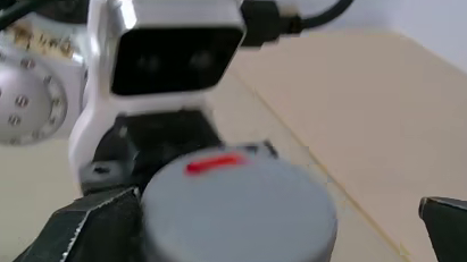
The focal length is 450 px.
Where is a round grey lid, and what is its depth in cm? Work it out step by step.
Position in the image: (235, 220)
Opposite edges: (144, 220), (336, 223)
Span in pixels = √((336 - 144)² + (223 - 220)²) = 192 px
Physical span ≈ 4.4 cm
Depth = focal length · physical span / span in pixels = 450 · 4.4 / 192 = 10.3 cm
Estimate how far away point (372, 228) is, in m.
0.410
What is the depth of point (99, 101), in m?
0.165
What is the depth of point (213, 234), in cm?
9.8
